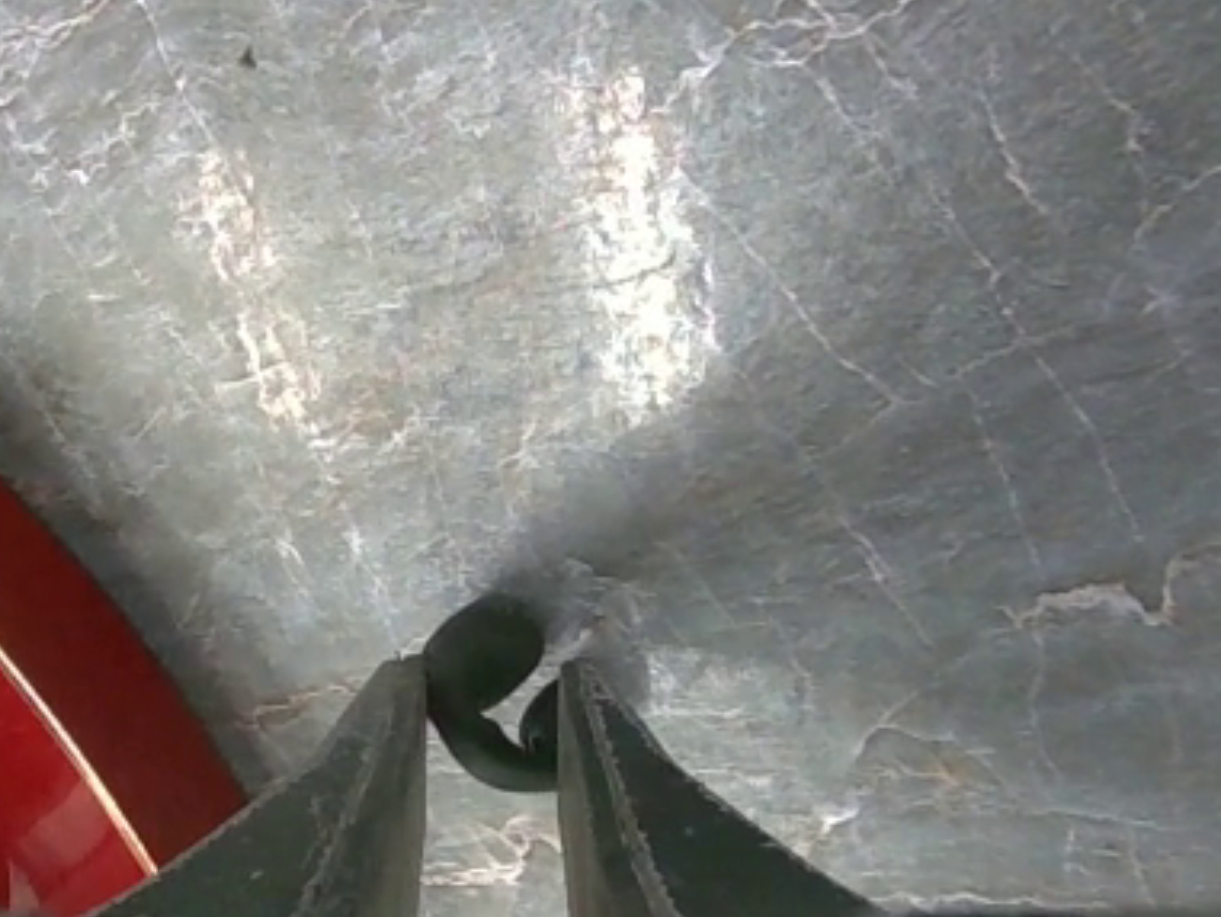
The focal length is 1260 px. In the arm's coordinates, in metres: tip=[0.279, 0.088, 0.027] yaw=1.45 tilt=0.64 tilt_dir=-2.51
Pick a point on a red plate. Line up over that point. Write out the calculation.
Red plate: at (14, 755)
Where the gripper would land: (550, 631)
Error right in the image ≈ -0.106 m
Error up in the image ≈ -0.051 m
Image right, in the arm's axes = (cos(yaw), sin(yaw)) = (cos(1.45), sin(1.45)) = (0.121, 0.993)
Image up, in the arm's axes = (-sin(yaw), cos(yaw)) = (-0.993, 0.121)
Move = error right × image right + error up × image up = -0.106 × (0.121, 0.993) + (-0.051) × (-0.993, 0.121) = (0.038, -0.111) m
Target = tip + move = (0.279, 0.088) + (0.038, -0.111) = (0.317, -0.023) m
Length of the move = √(0.038² + (-0.111)²) = 0.117 m
Lined up to begin with (within 0.02 m)? 0.117 ≥ 0.02, so no
